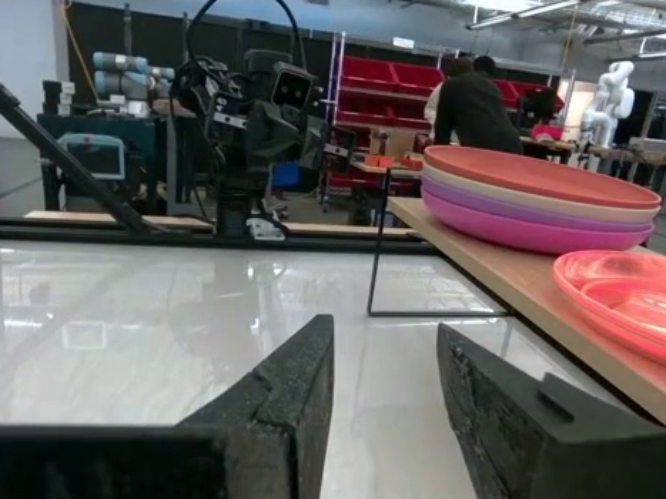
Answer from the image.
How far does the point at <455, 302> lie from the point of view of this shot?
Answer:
It's 0.616 metres away.
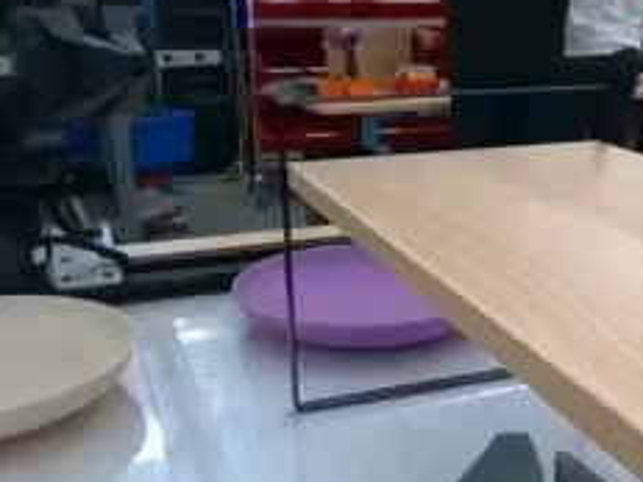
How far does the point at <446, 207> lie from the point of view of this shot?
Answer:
It's 0.391 metres away.
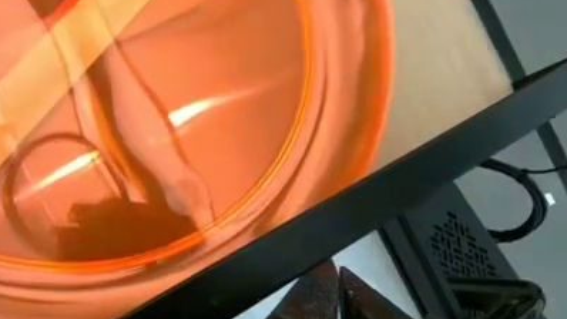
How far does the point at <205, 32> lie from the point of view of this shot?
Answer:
It's 0.146 metres away.
